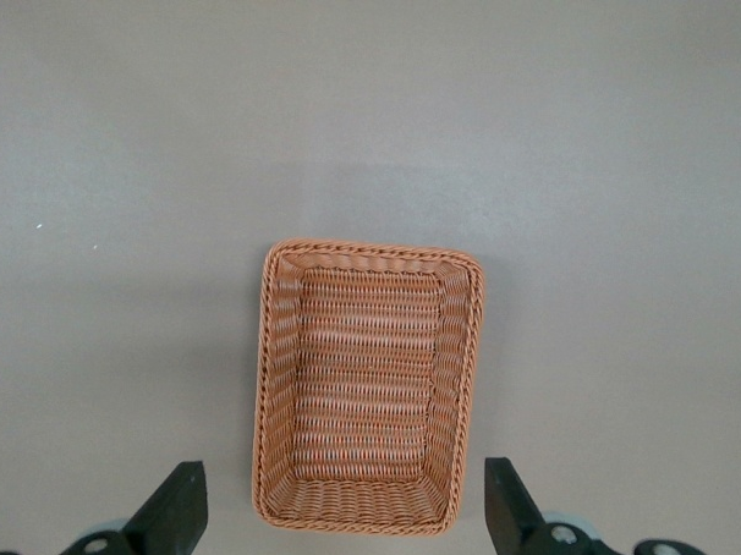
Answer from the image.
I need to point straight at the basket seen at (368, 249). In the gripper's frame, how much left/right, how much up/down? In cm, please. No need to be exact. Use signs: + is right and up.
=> [1, 7]
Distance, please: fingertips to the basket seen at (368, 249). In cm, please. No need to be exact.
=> 38
